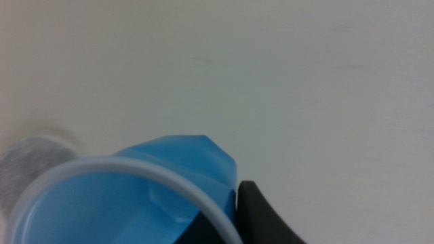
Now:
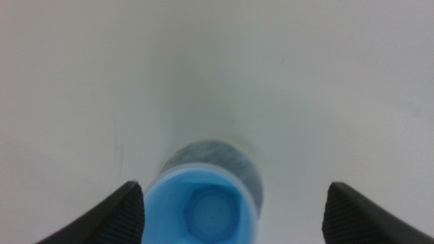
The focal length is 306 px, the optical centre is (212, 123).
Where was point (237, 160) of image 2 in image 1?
[60, 153]
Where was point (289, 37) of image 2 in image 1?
[82, 16]
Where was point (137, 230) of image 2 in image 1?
on the gripper
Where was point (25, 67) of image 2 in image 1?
out of view
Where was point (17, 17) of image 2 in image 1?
out of view
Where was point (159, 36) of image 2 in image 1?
out of view
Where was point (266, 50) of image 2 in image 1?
[63, 35]
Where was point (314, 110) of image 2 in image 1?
[122, 86]
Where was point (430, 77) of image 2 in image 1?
[222, 25]
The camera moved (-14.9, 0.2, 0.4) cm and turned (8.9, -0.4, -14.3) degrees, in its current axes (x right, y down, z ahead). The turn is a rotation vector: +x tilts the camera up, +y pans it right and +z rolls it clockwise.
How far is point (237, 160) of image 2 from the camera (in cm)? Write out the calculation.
In image 1: (60, 153)
Lens distortion: small
Without the rotation = (60, 153) rotated by (-8.9, 0.4, 14.3) degrees = (51, 162)
Shift in x = 51 - 237 = -186 px
Pixels from centre = 51 - 212 = -161 px
Depth = (focal length × move right - pixels from centre × move ahead) / shift = (306 × (-14.9) - (-161) × 0.4) / (-186) = (-4559.4 - (-64.4)) / (-186) = -4495 / (-186) = 24.2 cm
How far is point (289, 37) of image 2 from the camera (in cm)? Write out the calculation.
In image 1: (82, 16)
Lens distortion: small
Without the rotation = (82, 16) rotated by (-8.9, 0.4, 14.3) degrees = (114, 40)
Shift in x = 114 - 289 = -175 px
Pixels from centre = 114 - 212 = -98 px
Depth = (focal length × move right - pixels from centre × move ahead) / shift = (306 × (-14.9) - (-98) × 0.4) / (-175) = (-4559.4 - (-39.2)) / (-175) = -4520.2 / (-175) = 25.8 cm
